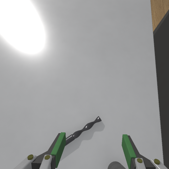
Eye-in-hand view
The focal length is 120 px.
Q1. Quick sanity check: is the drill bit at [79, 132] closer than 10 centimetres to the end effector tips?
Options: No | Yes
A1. Yes

